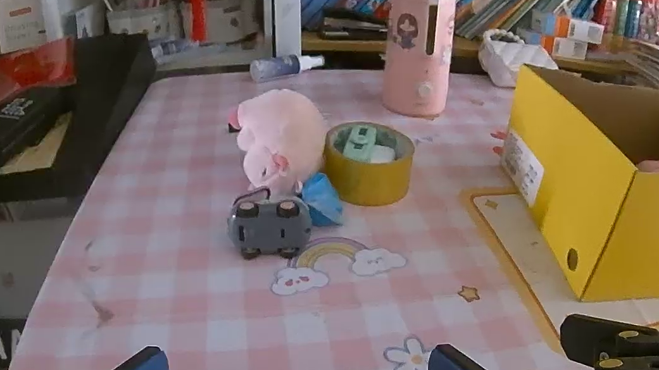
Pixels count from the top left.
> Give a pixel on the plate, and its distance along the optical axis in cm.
I can't tell, because I don't see any plate.
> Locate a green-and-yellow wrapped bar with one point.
I don't see any green-and-yellow wrapped bar in this image.
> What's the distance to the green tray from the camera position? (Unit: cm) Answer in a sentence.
There isn't a green tray in this view.
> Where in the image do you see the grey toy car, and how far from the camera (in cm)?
(270, 228), 34.7 cm
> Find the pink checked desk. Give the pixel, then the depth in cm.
(299, 308), 32.0 cm
